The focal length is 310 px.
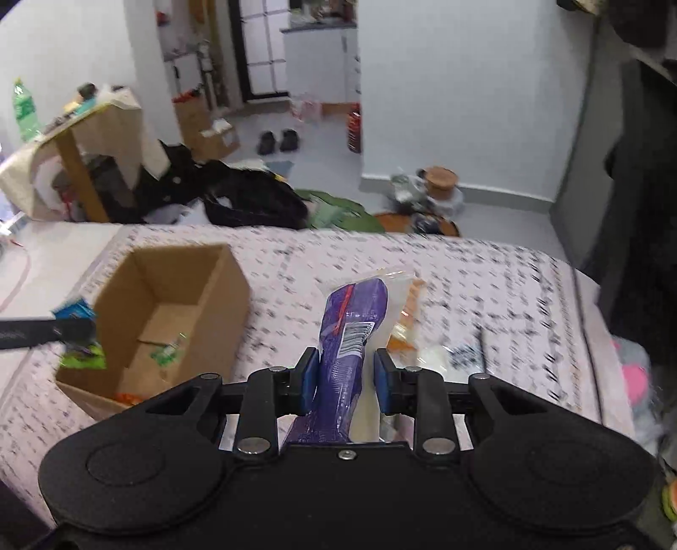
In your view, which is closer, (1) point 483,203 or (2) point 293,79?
(1) point 483,203

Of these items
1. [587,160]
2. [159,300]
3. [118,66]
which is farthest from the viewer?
[118,66]

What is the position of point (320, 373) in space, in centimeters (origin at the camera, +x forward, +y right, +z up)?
(12.7, -1.2, -3.9)

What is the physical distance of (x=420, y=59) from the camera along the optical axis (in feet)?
3.097

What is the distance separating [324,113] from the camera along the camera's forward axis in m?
2.228

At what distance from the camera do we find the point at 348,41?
1817 millimetres

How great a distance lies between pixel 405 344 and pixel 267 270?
0.221 metres

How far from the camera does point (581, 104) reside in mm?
852

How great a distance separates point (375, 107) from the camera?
113.4cm

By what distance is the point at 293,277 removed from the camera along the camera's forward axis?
0.407 m

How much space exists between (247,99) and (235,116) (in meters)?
0.438

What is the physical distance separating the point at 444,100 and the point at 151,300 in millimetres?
1175

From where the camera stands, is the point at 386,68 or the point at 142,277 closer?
the point at 142,277

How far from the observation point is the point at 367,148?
128.1cm

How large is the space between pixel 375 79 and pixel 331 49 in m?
1.262

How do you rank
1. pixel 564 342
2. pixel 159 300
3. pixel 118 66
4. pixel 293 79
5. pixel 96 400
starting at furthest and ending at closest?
1. pixel 293 79
2. pixel 118 66
3. pixel 159 300
4. pixel 564 342
5. pixel 96 400

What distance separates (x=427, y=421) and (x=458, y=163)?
1.347m

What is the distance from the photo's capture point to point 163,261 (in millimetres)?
338

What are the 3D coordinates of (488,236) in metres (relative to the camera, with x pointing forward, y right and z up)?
(1.176, 0.563, 0.168)

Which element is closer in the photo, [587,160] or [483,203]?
[587,160]

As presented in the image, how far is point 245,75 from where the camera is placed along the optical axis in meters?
2.538

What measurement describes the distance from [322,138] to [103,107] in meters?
1.457

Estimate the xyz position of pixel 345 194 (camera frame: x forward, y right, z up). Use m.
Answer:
(1.404, -0.010, 0.383)
